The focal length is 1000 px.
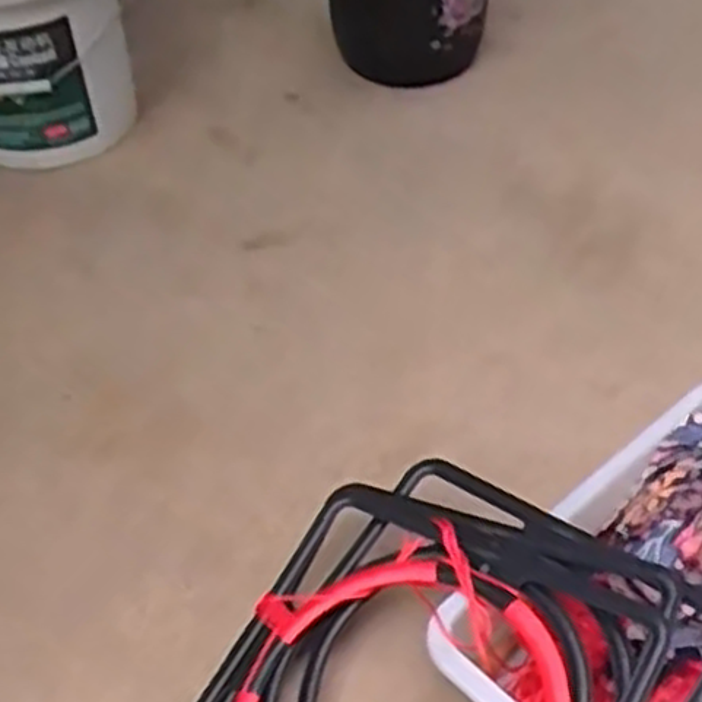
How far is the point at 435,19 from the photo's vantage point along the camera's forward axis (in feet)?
4.565

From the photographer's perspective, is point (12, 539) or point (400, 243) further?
point (400, 243)

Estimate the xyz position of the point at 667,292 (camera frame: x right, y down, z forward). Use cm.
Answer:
(36.8, -6.7, 116.0)

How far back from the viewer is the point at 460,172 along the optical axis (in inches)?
52.19

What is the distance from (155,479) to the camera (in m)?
1.038

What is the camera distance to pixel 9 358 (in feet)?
3.516

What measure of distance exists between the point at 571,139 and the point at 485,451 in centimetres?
57.9

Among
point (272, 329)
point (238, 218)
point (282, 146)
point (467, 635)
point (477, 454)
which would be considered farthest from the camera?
point (282, 146)

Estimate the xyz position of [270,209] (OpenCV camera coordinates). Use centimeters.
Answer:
(-10.0, -17.6, 130.4)

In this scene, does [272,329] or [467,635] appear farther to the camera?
[272,329]

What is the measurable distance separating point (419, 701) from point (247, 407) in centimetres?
41.5

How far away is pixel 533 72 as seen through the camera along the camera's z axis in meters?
1.484

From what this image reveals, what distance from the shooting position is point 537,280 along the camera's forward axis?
3.875 feet

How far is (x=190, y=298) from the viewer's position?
46.62 inches

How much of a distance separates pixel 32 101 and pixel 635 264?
758 mm

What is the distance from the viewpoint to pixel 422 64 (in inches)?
56.69

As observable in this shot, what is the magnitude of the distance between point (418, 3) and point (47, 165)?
52.9cm

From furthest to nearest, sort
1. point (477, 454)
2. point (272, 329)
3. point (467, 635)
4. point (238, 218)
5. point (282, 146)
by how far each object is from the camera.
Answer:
point (282, 146), point (238, 218), point (272, 329), point (477, 454), point (467, 635)

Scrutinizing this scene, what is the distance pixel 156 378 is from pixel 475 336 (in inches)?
13.99

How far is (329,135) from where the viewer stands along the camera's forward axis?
1439 mm

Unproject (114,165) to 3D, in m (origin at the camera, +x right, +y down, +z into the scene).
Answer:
(-0.307, -0.237, 1.361)

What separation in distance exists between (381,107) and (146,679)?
35.31 inches

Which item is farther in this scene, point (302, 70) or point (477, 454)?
point (302, 70)
